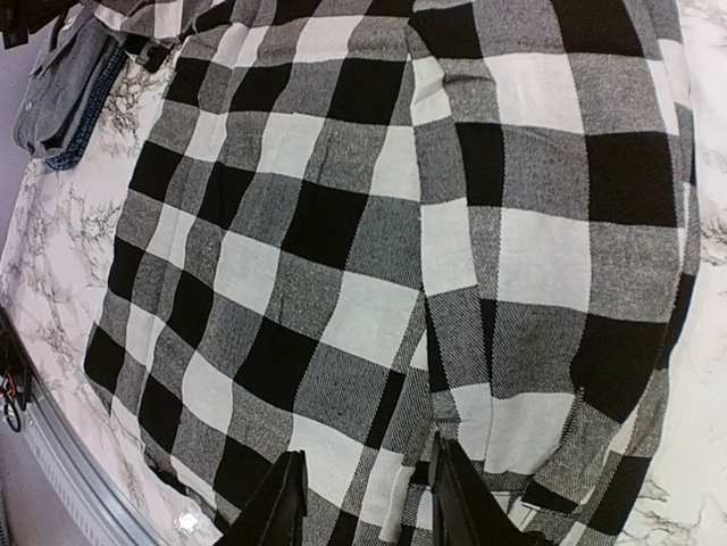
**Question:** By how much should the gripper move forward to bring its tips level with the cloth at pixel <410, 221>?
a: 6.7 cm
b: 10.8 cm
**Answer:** b

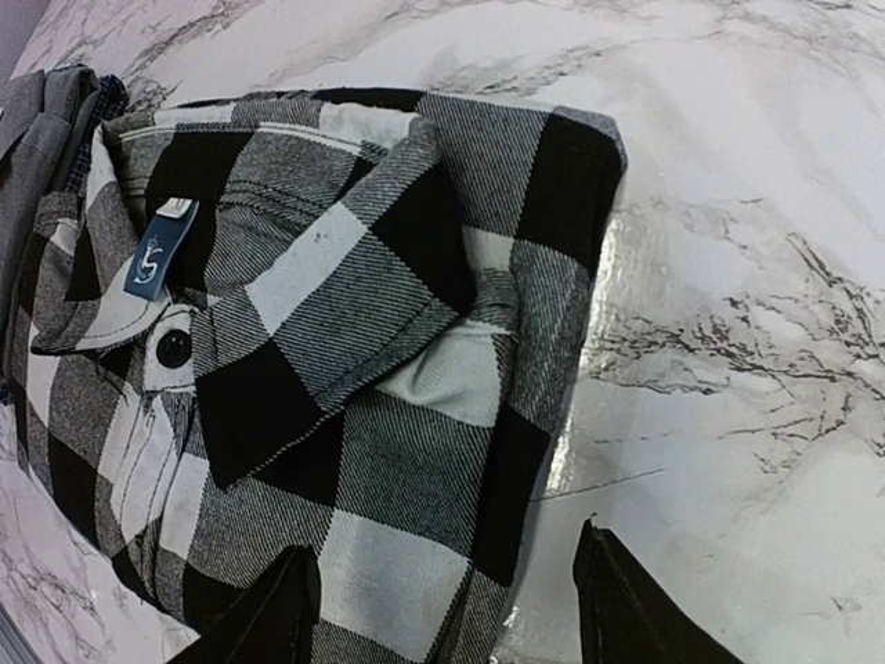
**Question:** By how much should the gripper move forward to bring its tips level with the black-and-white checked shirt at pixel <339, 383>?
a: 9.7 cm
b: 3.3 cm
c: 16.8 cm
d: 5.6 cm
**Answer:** b

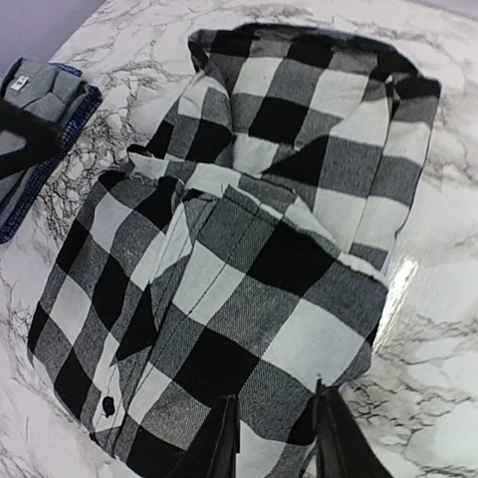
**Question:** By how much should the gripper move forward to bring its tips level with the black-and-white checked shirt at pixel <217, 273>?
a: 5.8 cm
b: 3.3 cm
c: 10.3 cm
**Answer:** c

